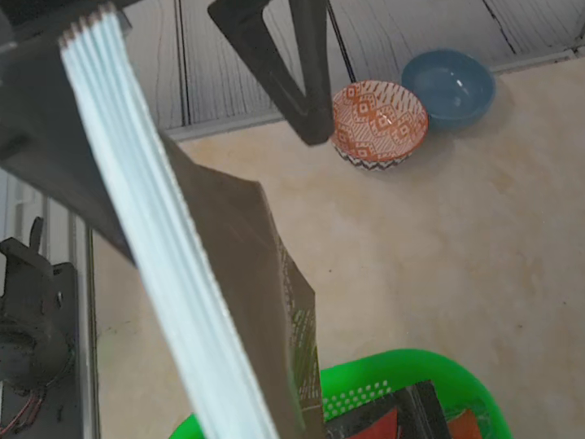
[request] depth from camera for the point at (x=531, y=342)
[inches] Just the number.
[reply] 20.5
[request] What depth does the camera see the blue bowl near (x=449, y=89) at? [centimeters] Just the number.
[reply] 67.1
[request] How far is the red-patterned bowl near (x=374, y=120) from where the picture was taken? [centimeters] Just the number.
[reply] 62.1
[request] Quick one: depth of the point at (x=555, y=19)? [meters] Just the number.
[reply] 0.729
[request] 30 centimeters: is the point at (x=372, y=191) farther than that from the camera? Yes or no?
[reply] Yes.
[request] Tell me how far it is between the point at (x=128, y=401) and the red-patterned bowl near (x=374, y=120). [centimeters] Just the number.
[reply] 37.6
